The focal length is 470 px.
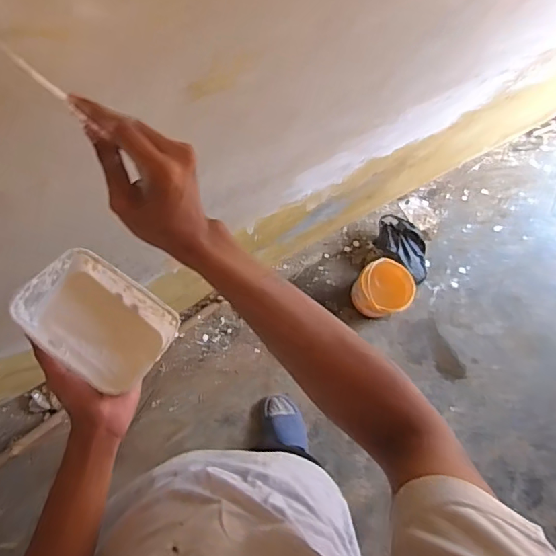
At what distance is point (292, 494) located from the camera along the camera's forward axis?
55.2 cm

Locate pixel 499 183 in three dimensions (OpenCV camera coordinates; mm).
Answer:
(762, -355, 1831)

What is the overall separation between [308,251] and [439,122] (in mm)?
621

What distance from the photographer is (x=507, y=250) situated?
5.760 ft

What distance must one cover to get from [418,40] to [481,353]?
119.9 cm

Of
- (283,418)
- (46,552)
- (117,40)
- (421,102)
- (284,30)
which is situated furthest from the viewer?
(283,418)

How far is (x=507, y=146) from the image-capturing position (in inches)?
73.41

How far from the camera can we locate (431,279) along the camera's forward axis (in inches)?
68.77

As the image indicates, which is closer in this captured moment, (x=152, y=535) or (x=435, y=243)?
(x=152, y=535)

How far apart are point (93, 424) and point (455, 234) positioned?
1.53 meters

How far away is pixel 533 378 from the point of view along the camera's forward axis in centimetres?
171.1

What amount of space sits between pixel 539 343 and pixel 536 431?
0.30m

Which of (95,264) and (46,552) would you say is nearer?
(46,552)

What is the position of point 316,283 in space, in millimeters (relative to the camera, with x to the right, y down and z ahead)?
(114, 3, 1677)

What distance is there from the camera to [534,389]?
68.12 inches

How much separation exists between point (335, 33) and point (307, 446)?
1208 millimetres

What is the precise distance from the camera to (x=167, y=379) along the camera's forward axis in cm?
151.6

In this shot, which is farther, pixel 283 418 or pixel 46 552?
pixel 283 418

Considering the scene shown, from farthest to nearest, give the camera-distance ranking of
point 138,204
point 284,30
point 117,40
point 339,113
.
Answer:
point 339,113 → point 284,30 → point 117,40 → point 138,204

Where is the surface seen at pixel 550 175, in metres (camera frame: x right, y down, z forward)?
(0.929, -0.381, 1.838)

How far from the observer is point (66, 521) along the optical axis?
467mm

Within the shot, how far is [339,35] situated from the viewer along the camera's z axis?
61.7 centimetres

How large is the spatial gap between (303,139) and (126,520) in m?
0.66
